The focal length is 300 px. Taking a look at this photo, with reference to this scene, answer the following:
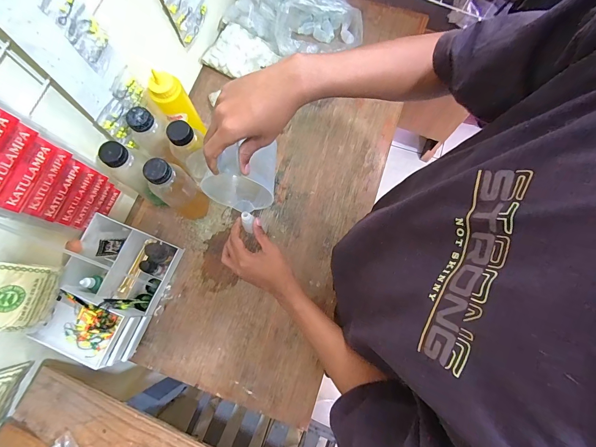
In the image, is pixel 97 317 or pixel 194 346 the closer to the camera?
pixel 97 317

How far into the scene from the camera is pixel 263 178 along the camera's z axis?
1.328 feet

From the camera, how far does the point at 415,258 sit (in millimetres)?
287

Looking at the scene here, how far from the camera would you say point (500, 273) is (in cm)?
20.8

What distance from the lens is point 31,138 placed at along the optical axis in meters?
0.38

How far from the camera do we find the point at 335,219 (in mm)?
648

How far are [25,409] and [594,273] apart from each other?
2.377 ft

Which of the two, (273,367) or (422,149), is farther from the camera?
(422,149)

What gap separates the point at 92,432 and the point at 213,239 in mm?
366

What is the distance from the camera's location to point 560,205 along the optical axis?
0.19 m

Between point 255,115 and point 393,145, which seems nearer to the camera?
point 255,115

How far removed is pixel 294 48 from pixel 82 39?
1.490ft

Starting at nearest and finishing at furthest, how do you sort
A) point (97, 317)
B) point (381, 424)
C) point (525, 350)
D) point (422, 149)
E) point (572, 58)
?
point (525, 350)
point (572, 58)
point (381, 424)
point (97, 317)
point (422, 149)

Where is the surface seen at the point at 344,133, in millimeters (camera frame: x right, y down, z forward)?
(108, -210, 701)

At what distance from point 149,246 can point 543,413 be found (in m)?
0.57

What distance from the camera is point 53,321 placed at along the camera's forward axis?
509mm

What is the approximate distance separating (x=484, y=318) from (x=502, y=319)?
1.3 centimetres

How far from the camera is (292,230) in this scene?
2.108 ft

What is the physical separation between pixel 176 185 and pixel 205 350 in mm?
318

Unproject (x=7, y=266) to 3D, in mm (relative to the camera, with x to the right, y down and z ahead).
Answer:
(-386, 58, 401)

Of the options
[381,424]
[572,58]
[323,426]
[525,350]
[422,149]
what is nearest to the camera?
[525,350]

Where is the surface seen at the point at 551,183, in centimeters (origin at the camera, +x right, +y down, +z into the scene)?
(16.7, -2.7, 19.8)

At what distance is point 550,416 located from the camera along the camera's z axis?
0.16 meters
